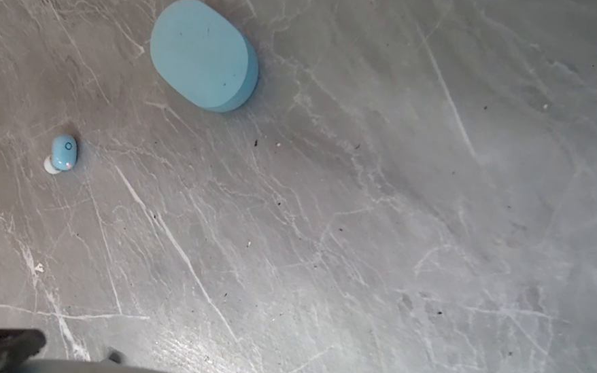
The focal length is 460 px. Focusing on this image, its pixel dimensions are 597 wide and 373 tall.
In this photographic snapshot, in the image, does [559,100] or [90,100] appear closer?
[559,100]

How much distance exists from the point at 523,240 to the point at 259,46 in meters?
0.152

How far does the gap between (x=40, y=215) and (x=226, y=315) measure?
0.479ft

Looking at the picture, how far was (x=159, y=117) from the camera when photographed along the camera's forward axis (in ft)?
0.866

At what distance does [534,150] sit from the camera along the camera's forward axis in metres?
0.225

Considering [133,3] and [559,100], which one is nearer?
[559,100]

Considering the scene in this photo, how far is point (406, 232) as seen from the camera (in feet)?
0.768

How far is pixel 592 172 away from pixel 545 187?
1.6 cm

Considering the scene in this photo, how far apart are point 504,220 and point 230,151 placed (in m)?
0.134

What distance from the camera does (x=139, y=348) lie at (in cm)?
26.5

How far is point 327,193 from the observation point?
9.54 inches

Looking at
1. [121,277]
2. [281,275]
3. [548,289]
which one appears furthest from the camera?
[121,277]

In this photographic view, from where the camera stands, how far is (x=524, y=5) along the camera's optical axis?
0.746ft

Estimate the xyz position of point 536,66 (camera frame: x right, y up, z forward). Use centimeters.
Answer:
(9.6, 4.5, 22.6)

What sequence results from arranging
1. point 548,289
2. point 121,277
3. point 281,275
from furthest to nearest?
point 121,277
point 281,275
point 548,289

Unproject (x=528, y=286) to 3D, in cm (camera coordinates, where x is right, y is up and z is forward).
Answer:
(9.7, -4.3, 22.3)

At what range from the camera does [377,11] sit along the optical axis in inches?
9.44

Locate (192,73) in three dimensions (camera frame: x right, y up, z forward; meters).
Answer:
(-0.056, 0.053, 0.233)

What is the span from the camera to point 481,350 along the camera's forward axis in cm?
22.6

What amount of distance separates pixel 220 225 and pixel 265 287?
0.134ft

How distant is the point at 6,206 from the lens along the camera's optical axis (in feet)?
0.950

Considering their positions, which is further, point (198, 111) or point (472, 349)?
point (198, 111)

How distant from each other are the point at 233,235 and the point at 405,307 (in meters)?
0.094
